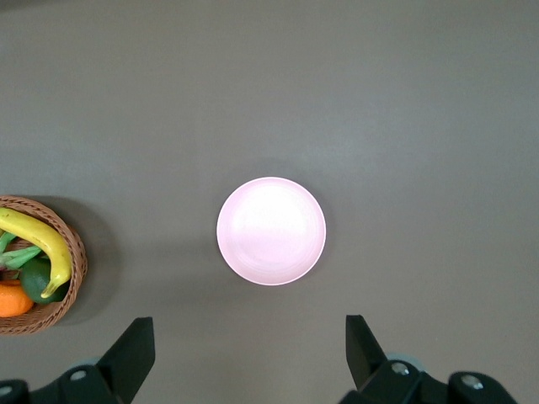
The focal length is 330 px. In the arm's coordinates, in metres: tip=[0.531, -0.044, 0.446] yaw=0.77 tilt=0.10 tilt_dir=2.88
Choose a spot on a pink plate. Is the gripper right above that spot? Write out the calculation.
Pink plate: at (270, 223)
Where the gripper would land: (275, 228)
Gap right in the image ≈ -0.009 m
Gap up in the image ≈ 0.008 m
Image right, in the arm's axes = (cos(yaw), sin(yaw)) = (cos(0.77), sin(0.77)) = (0.718, 0.696)
Image up, in the arm's axes = (-sin(yaw), cos(yaw)) = (-0.696, 0.718)
Move = gap right · image right + gap up · image up = -0.009 · (0.718, 0.696) + 0.008 · (-0.696, 0.718) = (-0.012, -0.001) m
Goal = tip + move = (0.531, -0.044) + (-0.012, -0.001) = (0.519, -0.045) m
Distance to move = √((-0.012)² + (-0.001)²) = 0.012 m
Lined up (within 0.02 m)? 0.012 < 0.02, so yes
